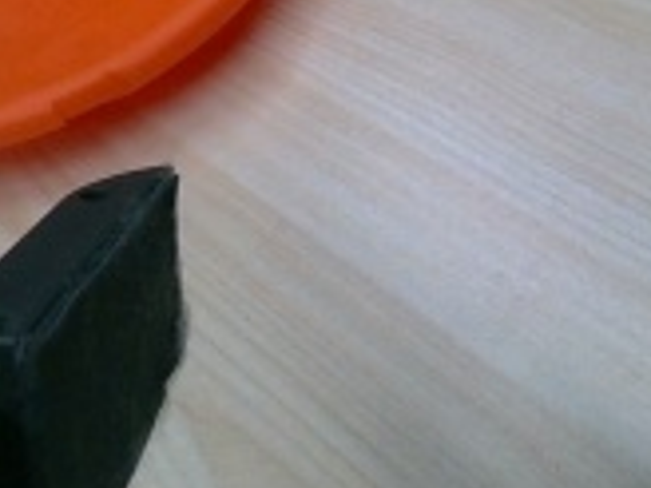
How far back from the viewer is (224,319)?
17.1 cm

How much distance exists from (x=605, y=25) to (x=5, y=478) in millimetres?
155

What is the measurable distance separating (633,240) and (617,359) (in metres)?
0.023

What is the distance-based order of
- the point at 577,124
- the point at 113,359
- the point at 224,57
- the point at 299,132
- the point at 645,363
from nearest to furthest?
1. the point at 113,359
2. the point at 645,363
3. the point at 577,124
4. the point at 299,132
5. the point at 224,57

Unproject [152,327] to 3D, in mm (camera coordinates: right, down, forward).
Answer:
(-17, 8, 90)

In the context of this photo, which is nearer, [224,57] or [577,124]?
[577,124]

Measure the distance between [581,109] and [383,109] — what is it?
4.3 cm

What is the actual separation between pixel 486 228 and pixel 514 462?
0.045 m

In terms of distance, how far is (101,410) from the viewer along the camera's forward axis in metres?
0.078

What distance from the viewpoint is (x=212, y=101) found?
205 mm

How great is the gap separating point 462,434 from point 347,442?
20mm

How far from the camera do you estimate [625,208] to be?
15.6 cm

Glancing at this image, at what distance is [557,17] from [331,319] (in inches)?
3.35

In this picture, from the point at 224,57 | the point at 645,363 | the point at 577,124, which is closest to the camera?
the point at 645,363

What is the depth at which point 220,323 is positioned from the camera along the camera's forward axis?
17.1 centimetres

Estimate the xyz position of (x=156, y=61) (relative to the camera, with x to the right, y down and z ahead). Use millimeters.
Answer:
(-38, -42, 196)

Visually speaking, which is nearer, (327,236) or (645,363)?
(645,363)

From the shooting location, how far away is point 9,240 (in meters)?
0.199

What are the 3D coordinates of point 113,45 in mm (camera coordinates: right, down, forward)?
(-54, -51, 221)

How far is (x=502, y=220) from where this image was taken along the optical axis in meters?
0.163

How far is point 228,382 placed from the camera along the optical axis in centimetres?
16.3

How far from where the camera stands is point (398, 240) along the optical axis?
16.8 centimetres

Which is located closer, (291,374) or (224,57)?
(291,374)
